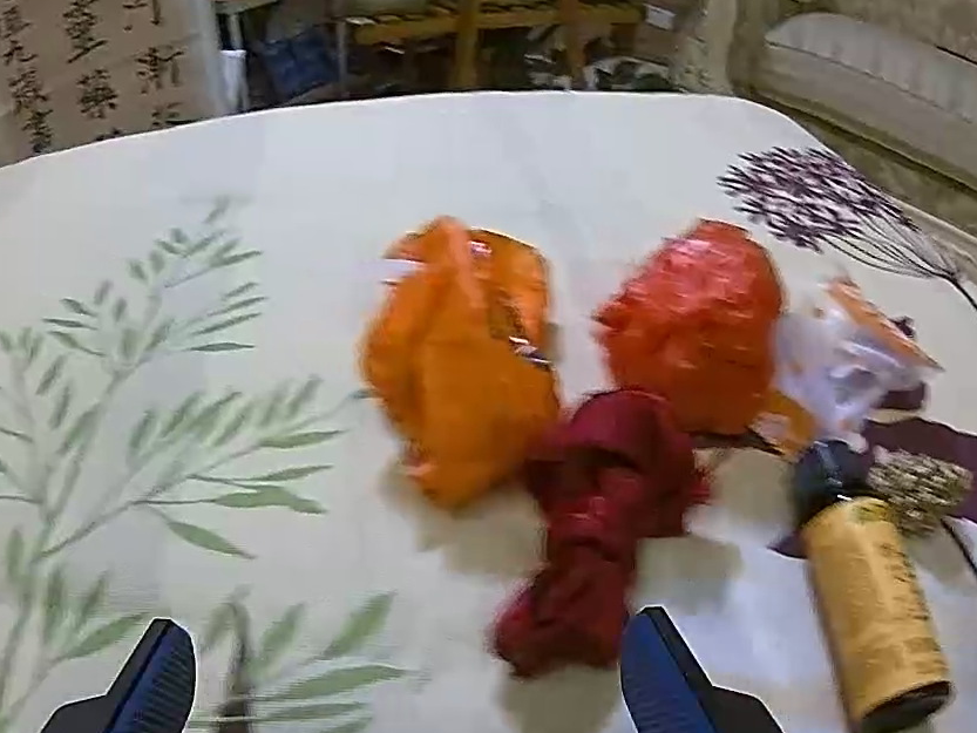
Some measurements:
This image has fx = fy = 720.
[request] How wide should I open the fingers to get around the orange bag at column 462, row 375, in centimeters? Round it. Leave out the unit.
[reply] 5
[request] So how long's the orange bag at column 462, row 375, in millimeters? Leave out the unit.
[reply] 72
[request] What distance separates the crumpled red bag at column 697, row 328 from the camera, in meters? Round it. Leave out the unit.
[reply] 0.17
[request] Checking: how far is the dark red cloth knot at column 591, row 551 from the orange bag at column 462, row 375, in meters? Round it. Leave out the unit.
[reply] 0.05
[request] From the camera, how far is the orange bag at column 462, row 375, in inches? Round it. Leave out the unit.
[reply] 6
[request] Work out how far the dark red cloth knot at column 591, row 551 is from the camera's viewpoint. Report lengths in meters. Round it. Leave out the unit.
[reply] 0.14
